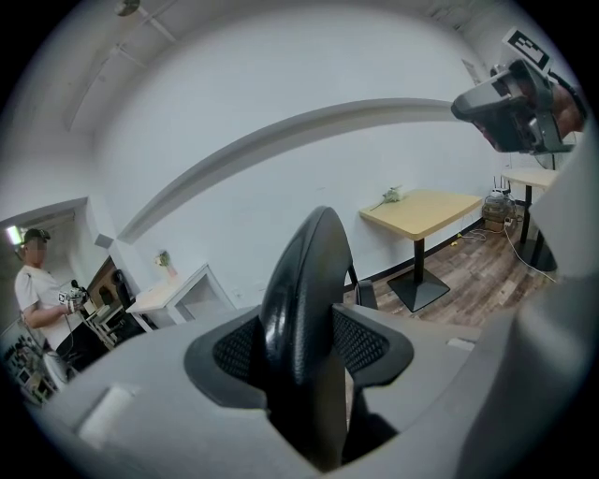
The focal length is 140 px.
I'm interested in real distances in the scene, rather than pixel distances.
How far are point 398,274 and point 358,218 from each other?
72.7 cm

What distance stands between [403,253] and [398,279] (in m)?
0.266

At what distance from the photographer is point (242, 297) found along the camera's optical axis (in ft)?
4.382

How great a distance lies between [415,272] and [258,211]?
1.357 metres

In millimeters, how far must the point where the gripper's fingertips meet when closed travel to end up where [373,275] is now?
1387

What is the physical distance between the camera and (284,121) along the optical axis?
0.767m

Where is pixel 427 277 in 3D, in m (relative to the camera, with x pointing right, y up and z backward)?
(1.117, -0.357, -0.969)

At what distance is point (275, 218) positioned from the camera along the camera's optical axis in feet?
3.596

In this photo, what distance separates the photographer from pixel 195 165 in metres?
0.816

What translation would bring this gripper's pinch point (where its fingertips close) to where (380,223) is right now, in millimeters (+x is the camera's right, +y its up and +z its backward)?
(474, 136, -668)

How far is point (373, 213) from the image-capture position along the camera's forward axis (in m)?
0.889

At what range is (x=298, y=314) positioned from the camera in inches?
2.98

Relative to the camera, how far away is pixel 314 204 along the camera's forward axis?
1.065 meters

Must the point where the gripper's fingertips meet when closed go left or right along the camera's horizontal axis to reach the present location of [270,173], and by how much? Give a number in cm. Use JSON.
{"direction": "left", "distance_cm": 22.6}

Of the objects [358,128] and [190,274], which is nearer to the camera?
[358,128]

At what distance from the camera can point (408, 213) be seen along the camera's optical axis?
68.0 centimetres

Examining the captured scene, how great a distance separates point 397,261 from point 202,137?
1956 mm

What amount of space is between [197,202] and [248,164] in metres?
0.558

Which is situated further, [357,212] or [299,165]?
[357,212]

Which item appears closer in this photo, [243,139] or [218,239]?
[243,139]

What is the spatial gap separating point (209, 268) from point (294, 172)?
117.3 cm

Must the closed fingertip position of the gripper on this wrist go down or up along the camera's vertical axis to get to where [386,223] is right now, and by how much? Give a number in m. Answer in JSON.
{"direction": "up", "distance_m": 0.130}

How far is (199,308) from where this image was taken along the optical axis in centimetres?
139.3

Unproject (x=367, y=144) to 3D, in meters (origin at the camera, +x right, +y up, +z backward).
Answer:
(0.521, 0.718, -0.920)

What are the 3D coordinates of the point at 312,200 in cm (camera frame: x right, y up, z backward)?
(9.2, 27.8, -105.7)
